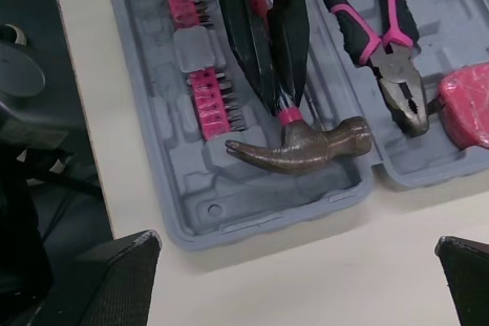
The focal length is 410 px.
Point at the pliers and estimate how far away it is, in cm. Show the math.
Position in the image: (387, 52)
Endpoints: (350, 55), (416, 29)
Apparent size = √((416 − 350)² + (55 − 29)²) = 71 px
Actual size ≈ 4.7 cm
Depth = focal length × actual size ÷ apparent size = 410 × 4.7 ÷ 71 = 27.1 cm
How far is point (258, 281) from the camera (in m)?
0.230
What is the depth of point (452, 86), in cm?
24.7
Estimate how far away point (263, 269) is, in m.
0.232
